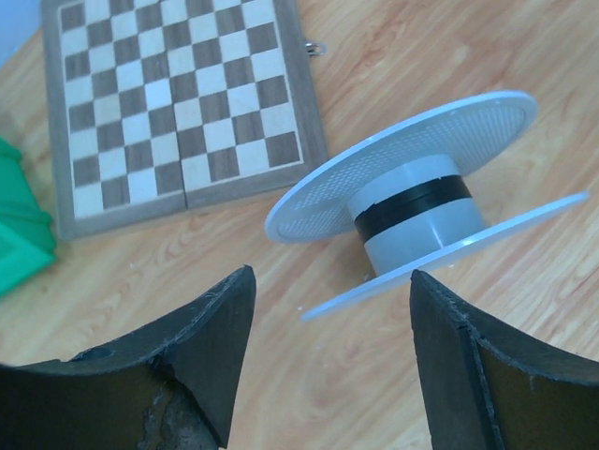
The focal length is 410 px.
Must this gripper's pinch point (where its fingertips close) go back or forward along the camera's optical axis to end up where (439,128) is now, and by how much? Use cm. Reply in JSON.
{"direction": "forward", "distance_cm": 6.0}

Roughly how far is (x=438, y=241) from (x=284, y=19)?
0.30m

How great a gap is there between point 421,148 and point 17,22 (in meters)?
0.52

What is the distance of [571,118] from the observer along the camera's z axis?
1.174ft

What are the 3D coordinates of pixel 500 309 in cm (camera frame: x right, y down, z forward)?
(17.9, 7.6, 34.5)

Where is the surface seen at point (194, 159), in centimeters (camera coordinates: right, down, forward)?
(-10.2, -6.4, 41.0)

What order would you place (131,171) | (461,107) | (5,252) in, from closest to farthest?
(461,107), (131,171), (5,252)

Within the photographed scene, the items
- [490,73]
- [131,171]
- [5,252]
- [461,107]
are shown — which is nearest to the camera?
[461,107]

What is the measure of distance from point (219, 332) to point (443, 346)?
0.06 metres

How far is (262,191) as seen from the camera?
39.0cm

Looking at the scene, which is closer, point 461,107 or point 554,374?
point 554,374

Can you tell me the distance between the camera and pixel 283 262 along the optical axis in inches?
15.65

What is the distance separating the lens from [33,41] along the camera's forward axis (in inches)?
20.22

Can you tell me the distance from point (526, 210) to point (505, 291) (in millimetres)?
77

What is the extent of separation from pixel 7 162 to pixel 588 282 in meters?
0.59

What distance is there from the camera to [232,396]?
0.386 feet

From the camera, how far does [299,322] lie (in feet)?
1.26

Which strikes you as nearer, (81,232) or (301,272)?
(301,272)

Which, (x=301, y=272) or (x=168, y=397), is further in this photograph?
(x=301, y=272)

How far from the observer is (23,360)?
0.44 m

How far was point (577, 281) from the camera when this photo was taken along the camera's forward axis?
1.095ft

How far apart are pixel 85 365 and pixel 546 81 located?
17.22 inches

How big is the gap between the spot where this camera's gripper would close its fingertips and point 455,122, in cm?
11.8

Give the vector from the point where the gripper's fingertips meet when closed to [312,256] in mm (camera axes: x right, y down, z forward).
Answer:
(1, 12, 244)

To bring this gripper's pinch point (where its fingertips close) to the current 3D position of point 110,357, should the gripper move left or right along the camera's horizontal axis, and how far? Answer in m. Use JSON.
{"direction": "left", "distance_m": 0.045}

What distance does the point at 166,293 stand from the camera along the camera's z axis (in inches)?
16.55

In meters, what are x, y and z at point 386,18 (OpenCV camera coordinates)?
(0.091, -0.216, 0.417)
